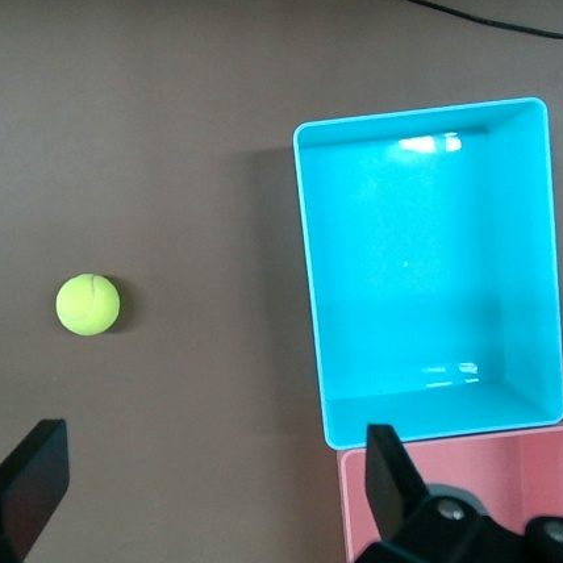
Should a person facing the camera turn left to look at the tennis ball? No.
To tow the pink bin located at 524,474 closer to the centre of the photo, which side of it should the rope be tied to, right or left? Left.
